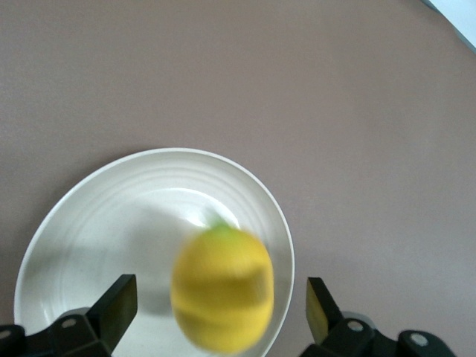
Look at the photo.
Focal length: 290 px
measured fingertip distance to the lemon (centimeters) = 0.6
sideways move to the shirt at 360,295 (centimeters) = Shirt not visible.
